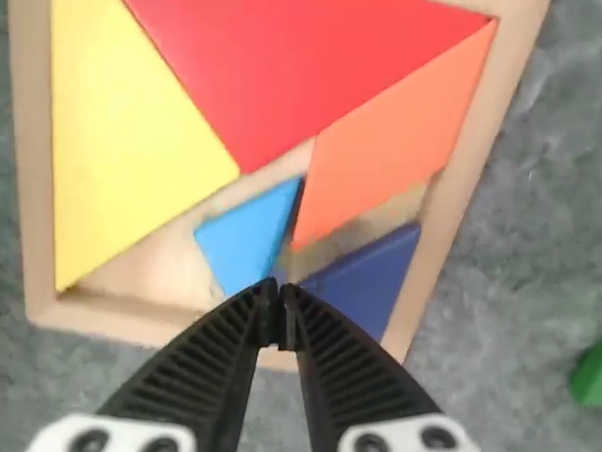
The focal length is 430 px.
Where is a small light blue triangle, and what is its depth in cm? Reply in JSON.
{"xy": [245, 236], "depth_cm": 12.6}
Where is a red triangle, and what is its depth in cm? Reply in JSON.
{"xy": [293, 66], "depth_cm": 11.1}
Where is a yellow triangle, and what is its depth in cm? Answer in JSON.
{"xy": [123, 141], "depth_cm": 11.9}
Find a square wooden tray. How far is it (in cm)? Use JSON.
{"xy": [450, 195], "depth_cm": 12.4}
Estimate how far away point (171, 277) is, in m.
0.143
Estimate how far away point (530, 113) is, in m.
0.120
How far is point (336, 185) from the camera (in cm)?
12.3
